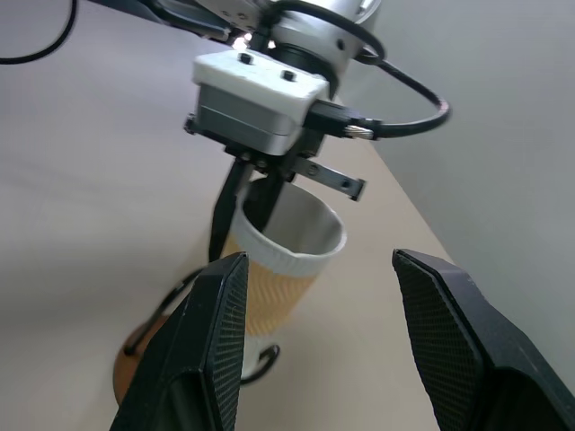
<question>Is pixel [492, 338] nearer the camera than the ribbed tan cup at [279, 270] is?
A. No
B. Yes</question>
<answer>B</answer>
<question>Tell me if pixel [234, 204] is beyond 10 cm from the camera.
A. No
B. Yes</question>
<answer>B</answer>
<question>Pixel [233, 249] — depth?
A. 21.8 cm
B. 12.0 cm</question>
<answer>A</answer>
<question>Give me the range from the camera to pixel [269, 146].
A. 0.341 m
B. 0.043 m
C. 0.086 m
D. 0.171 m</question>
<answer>D</answer>
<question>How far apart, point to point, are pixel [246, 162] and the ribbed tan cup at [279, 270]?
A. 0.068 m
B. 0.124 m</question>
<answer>A</answer>
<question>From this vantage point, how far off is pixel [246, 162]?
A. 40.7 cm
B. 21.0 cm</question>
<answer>B</answer>
